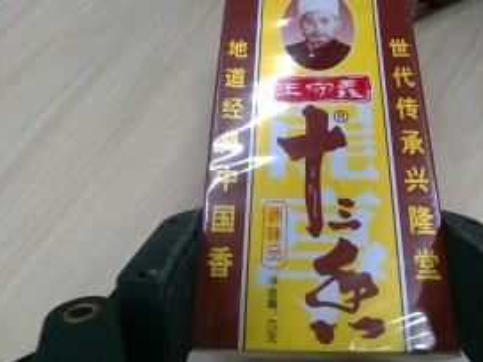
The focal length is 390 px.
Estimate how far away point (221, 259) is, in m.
0.082
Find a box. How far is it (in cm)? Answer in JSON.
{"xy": [324, 275], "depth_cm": 8.0}
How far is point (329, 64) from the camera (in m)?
0.098
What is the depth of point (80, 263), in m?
0.135
